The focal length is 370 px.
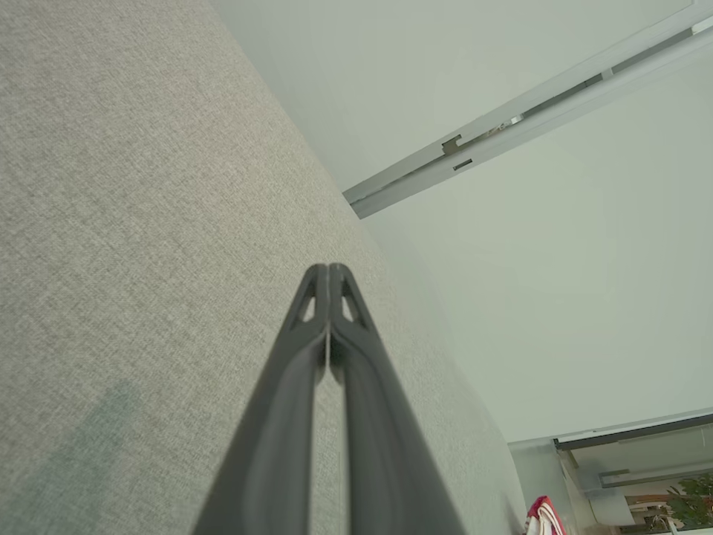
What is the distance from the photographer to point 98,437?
0.412 ft

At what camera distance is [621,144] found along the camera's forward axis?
25.40 inches

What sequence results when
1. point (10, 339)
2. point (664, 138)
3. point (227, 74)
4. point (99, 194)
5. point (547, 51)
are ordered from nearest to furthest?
point (10, 339) < point (99, 194) < point (227, 74) < point (547, 51) < point (664, 138)

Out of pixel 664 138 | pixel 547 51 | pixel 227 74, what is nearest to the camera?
pixel 227 74

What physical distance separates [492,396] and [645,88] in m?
0.825

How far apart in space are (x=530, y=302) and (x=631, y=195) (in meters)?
0.295

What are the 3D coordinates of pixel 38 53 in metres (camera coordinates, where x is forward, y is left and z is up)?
(0.148, 0.151, 0.103)

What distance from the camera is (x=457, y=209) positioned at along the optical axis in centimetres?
75.0

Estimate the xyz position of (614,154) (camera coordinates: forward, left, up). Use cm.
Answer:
(65.6, -44.9, 19.7)

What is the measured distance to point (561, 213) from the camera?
733 millimetres

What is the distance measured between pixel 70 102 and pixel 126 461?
6.50 inches

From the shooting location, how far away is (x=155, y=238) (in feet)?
0.567

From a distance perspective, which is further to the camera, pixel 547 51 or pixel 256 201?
pixel 547 51

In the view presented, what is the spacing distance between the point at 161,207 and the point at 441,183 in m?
0.618

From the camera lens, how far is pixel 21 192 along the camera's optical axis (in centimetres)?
12.5

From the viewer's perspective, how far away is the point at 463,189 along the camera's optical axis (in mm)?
724

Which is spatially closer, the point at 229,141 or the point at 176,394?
the point at 176,394

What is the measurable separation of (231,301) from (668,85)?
2.438 ft

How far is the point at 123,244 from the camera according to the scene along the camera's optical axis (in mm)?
157

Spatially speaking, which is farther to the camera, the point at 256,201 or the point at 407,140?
the point at 407,140

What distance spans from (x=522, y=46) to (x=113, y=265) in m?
0.654

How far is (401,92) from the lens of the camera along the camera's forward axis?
62.1cm

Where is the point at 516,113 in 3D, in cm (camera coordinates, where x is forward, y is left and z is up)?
(63.1, -27.4, 26.5)
